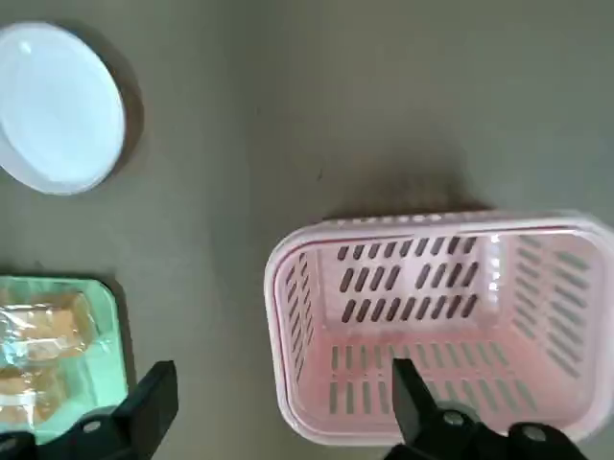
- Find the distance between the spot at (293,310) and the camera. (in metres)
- 0.352 m
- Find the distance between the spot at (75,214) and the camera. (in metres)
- 0.471 m
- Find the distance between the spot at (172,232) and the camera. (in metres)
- 0.463 m
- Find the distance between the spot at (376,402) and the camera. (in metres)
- 0.364 m
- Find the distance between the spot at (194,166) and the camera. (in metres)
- 0.440 m
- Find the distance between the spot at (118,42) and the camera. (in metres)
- 0.414 m
